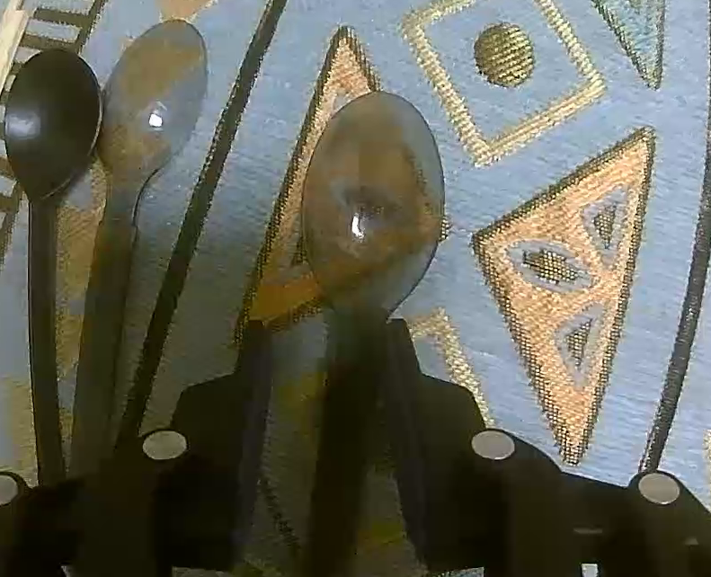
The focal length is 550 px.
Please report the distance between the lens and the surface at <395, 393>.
Roughly 9.9 centimeters.
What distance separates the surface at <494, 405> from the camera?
Roughly 12.9 centimeters.
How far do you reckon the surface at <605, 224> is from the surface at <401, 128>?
Roughly 5.8 centimeters.
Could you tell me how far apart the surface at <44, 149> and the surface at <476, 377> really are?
Roughly 13.1 centimeters.
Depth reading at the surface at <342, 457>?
Roughly 13.2 centimeters.
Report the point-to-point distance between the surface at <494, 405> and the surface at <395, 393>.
Roughly 4.2 centimeters.
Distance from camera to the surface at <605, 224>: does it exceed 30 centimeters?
No.
